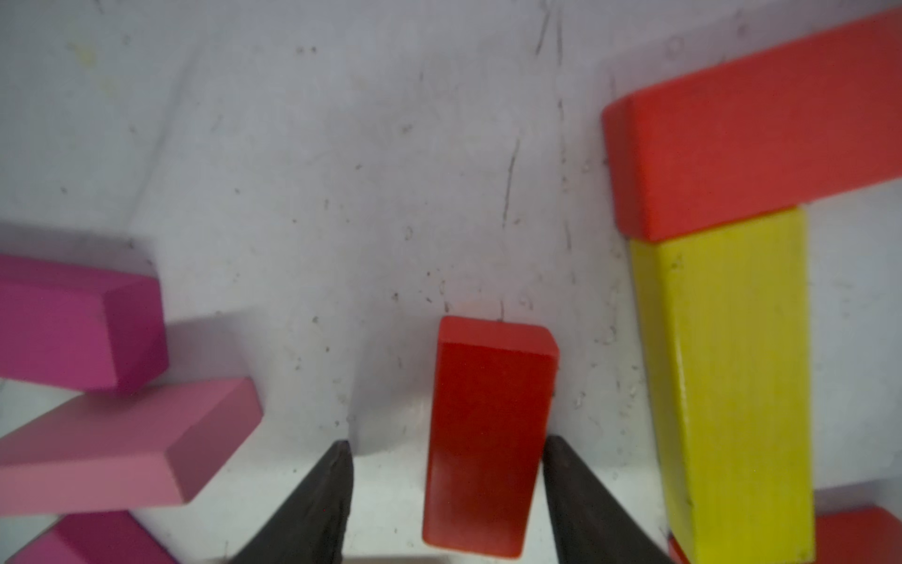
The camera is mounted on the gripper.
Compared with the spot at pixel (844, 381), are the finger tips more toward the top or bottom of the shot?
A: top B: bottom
B: bottom
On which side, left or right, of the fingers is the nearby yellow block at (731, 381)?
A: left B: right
B: right
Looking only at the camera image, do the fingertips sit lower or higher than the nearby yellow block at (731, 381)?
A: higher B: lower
B: lower
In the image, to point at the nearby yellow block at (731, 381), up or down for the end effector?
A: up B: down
A: up
